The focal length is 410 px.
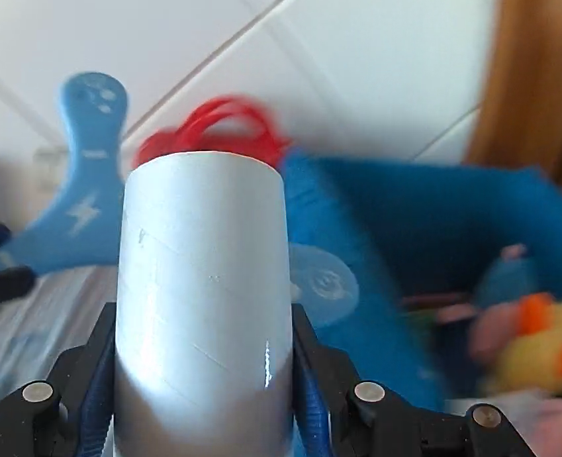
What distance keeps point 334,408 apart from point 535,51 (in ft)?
2.669

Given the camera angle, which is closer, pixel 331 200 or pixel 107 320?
pixel 107 320

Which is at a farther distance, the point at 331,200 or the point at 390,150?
the point at 390,150

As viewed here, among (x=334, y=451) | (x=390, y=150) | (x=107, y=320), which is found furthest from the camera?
(x=390, y=150)

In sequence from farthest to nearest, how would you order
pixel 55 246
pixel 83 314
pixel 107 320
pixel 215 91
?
1. pixel 215 91
2. pixel 83 314
3. pixel 55 246
4. pixel 107 320

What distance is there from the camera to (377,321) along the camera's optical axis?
0.794ft

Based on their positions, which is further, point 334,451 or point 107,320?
point 107,320

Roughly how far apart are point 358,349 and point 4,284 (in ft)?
0.648

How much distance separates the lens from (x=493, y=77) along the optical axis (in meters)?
0.658

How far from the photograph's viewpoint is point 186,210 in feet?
0.304

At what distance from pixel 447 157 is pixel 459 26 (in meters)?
0.282

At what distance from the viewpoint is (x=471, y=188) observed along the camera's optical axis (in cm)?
53.9

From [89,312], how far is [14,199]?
31.6 cm

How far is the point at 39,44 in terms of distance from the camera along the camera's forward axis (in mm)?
546

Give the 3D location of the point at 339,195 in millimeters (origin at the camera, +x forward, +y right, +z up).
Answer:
(495, 72, 40)

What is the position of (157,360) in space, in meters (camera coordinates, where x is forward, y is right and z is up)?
(0.084, -0.026, -0.029)

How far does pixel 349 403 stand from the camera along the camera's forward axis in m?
0.079

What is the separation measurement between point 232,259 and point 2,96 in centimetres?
72.0

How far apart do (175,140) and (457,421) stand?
0.581 metres

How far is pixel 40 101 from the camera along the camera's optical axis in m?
0.600

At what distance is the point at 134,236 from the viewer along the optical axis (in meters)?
0.095

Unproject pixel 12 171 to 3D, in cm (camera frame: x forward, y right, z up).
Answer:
(65.5, -51.0, 10.7)

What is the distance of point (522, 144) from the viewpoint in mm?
725
